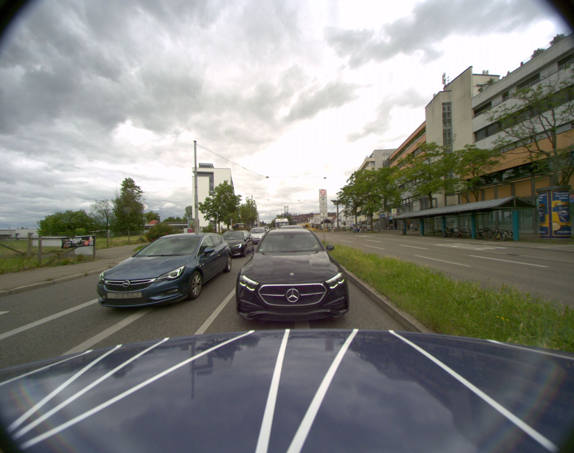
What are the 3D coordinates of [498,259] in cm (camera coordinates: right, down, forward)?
(1078, 158, 1034)

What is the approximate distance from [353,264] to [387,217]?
58.8m

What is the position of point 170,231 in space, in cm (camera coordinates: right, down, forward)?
(-914, 21, 1563)

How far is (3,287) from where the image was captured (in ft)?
19.7

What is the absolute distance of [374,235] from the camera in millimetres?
32292

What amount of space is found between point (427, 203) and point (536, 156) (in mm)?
20127

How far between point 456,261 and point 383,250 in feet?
14.4

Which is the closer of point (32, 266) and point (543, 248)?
point (32, 266)

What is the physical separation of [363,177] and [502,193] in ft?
61.8

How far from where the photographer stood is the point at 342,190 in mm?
44488

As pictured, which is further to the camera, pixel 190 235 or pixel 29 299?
pixel 190 235

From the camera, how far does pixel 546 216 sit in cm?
1510

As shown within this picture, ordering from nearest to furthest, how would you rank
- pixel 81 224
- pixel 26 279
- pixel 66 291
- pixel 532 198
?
pixel 66 291 → pixel 26 279 → pixel 532 198 → pixel 81 224

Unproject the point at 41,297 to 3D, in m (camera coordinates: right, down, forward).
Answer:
(-6.58, 1.84, 5.39)

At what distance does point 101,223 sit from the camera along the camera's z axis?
43883 mm

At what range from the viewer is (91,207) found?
43683mm

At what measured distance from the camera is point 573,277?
6.73m

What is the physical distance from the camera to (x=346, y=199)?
41.0 m

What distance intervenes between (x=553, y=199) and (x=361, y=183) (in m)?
25.7

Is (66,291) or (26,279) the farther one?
(26,279)

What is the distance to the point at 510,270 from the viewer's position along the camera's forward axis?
7496 millimetres

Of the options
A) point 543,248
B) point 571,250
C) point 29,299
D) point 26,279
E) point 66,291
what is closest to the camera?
point 29,299

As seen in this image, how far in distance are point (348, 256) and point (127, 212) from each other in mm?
58893
